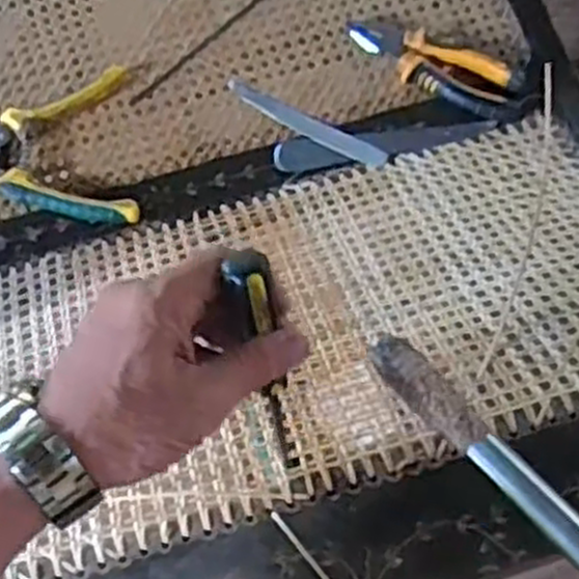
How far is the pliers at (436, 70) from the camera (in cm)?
70.0
